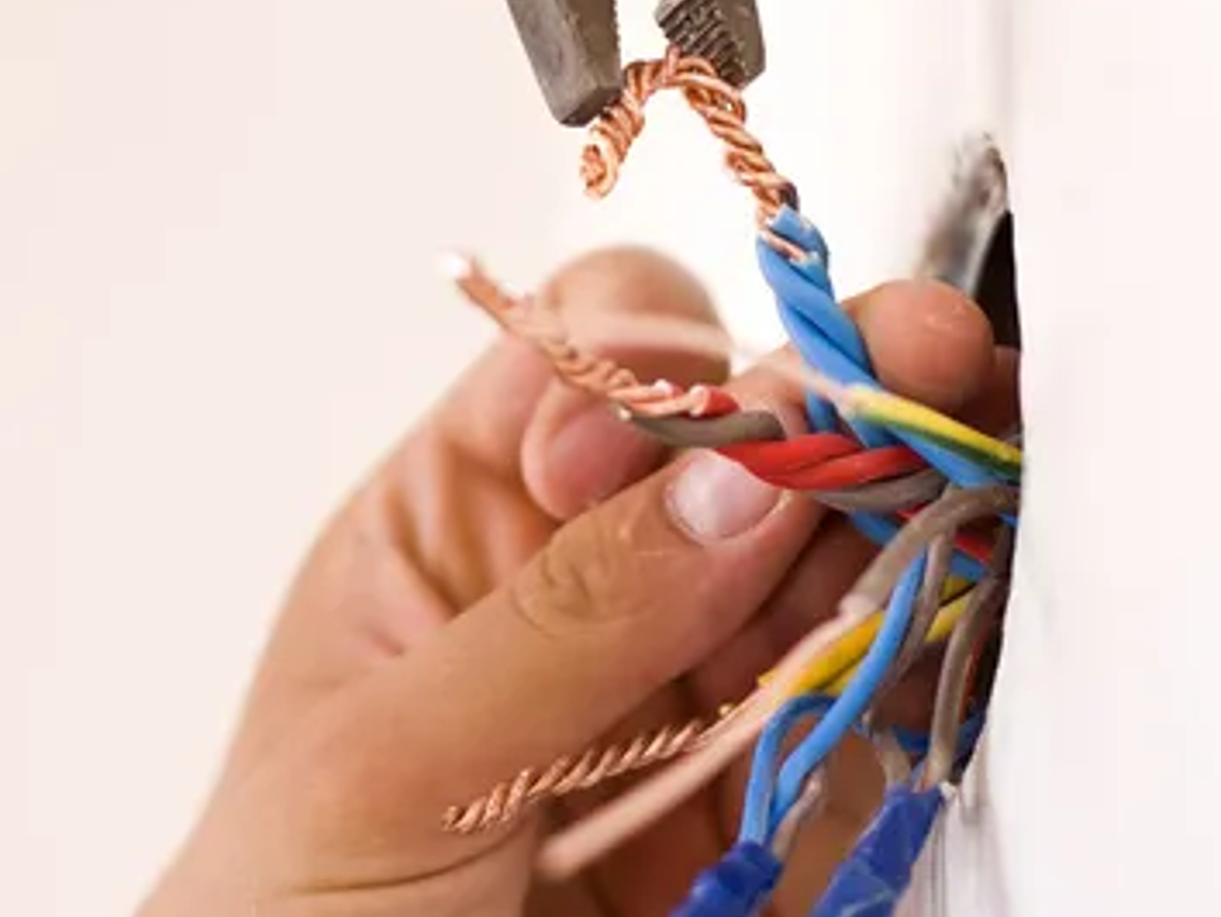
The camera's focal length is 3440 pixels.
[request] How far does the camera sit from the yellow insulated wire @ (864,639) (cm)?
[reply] 37.5 centimetres
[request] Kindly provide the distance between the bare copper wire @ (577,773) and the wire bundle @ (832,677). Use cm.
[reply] 3.5 centimetres
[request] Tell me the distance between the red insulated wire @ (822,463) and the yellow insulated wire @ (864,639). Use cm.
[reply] 2.0 centimetres
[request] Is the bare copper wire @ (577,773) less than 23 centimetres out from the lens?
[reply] no
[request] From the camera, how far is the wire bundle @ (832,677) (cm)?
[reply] 37.6 centimetres
